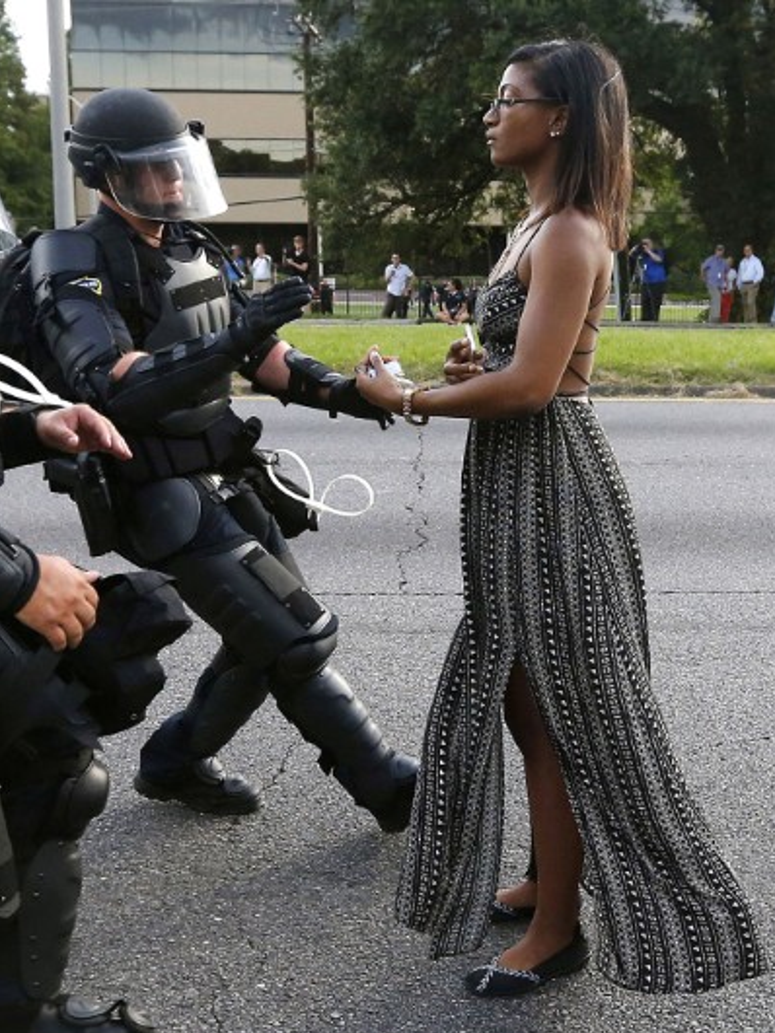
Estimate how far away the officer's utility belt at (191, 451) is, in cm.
353.3
